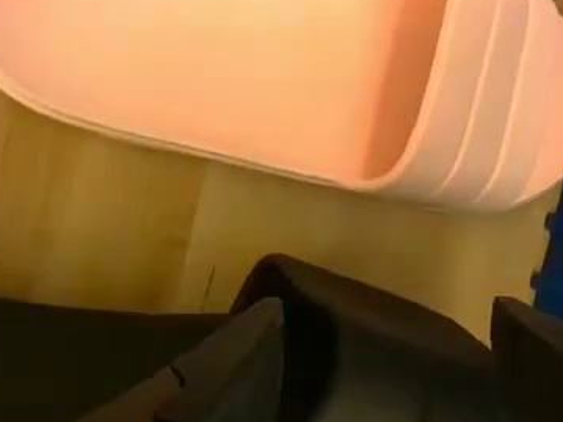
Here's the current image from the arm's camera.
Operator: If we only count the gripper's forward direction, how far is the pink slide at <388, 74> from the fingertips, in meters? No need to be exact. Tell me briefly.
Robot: 0.10 m from the fingertips.
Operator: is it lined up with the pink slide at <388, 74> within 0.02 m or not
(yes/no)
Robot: no
